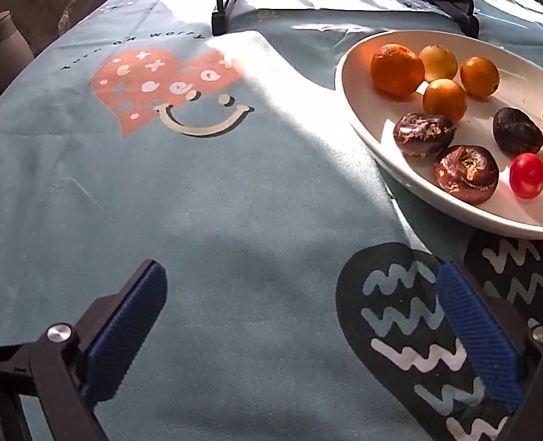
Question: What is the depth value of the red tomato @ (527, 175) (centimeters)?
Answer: 17.5 cm, roughly.

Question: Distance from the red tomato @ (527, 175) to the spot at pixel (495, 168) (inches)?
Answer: About 1.1 in.

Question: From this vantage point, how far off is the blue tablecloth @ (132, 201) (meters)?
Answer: Close to 0.211 m.

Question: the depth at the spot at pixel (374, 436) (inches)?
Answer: Around 5.1 in.

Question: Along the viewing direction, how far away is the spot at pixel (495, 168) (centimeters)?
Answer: It's about 17.8 cm away.

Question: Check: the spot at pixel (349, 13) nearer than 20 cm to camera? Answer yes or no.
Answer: No

